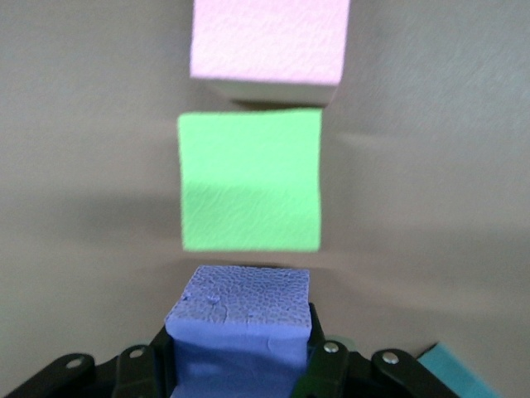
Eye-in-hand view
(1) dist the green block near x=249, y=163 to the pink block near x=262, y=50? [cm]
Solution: Best guess: 4.4cm.
